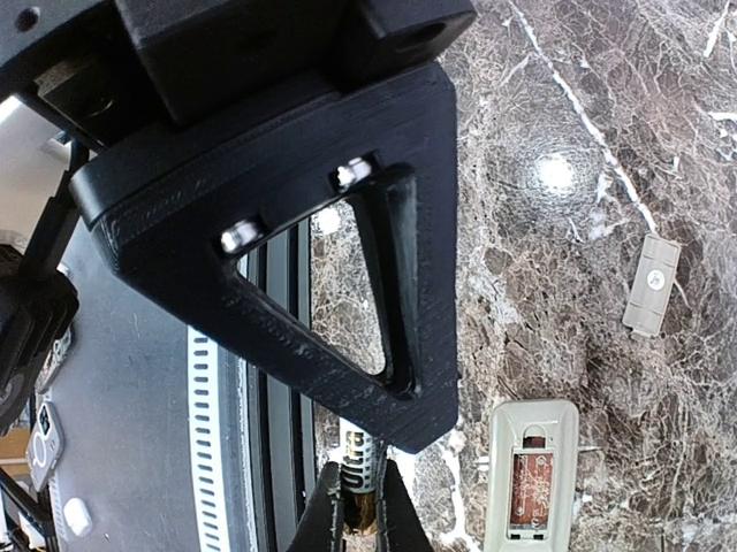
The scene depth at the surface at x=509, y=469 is 17.9cm.
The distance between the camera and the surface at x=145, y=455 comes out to 32.2cm.
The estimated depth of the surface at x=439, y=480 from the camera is 21.4cm.
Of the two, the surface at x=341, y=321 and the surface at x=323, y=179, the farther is the surface at x=341, y=321.
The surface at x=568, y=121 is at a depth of 21.8cm.
